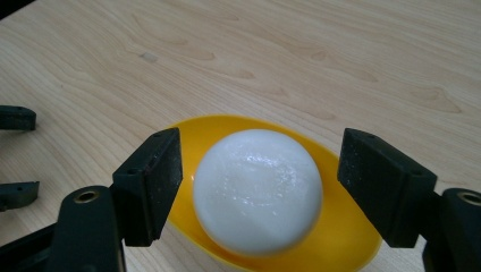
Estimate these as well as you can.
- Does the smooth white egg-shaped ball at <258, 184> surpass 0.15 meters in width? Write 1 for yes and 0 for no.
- 0
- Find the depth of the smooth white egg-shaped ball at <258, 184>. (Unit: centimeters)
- 11.6 centimeters
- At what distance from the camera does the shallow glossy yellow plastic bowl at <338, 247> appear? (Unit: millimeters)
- 118 millimeters
